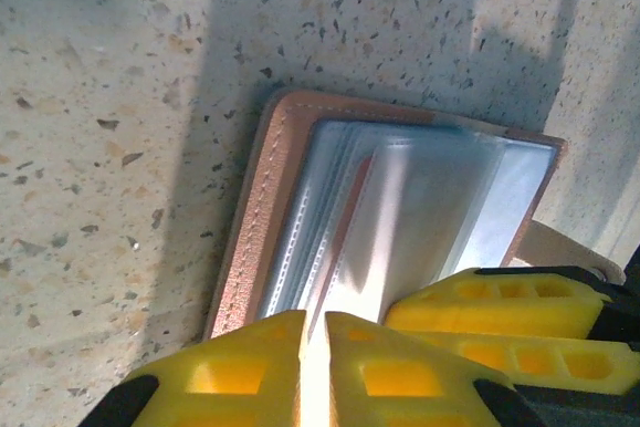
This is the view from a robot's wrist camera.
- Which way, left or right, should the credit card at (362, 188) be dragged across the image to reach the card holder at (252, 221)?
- Left
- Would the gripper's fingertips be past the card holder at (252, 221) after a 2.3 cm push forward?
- Yes
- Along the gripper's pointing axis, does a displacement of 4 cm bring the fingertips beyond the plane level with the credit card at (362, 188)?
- Yes
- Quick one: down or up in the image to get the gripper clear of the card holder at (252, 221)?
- Down
